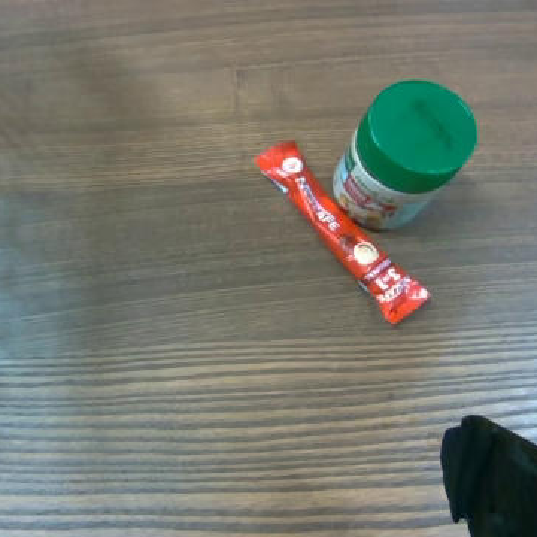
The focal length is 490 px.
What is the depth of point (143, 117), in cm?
37.6
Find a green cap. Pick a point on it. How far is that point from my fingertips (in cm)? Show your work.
Where the fingertips would meet: pixel (219, 441), depth ≈ 9.5 cm
Green cap: pixel (418, 126), depth ≈ 28.3 cm
Forward = object depth − fingertip depth = 28.3 − 9.5 = 18.8 cm
Right of the fingertips ≈ 11.5 cm
Down from the fingertips ≈ -11.9 cm
Distance = √(forward² + right² + down²) = √(18.8² + 11.5² + (-11.9)²) = 25.0 cm
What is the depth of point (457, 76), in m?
0.40
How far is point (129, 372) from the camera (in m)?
0.32
